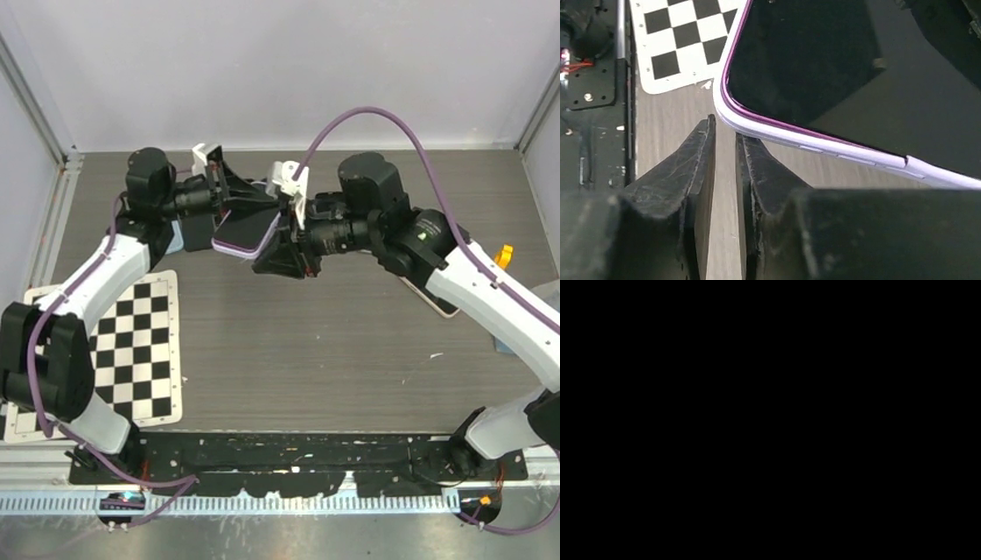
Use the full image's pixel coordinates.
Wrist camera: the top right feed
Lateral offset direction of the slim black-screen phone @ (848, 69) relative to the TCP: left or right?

right

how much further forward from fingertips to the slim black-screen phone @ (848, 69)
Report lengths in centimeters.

Something like 0.5 centimeters.

